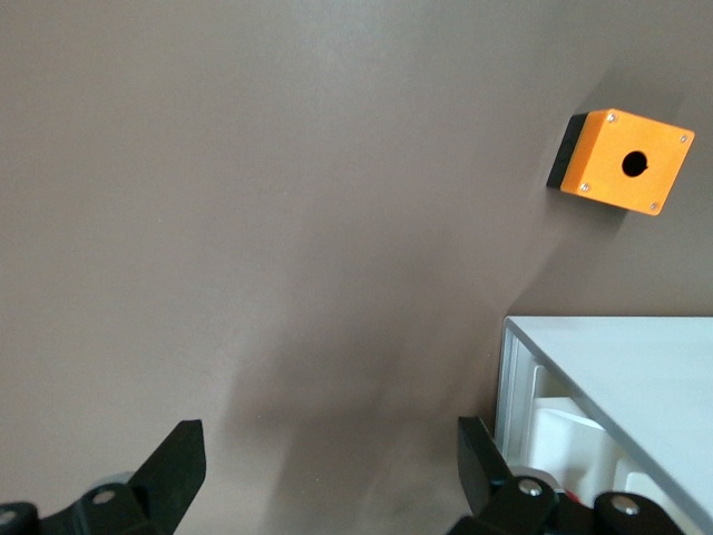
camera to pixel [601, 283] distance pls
454 mm.
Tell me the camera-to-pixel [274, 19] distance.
381 mm.
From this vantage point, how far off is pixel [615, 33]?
385 mm.
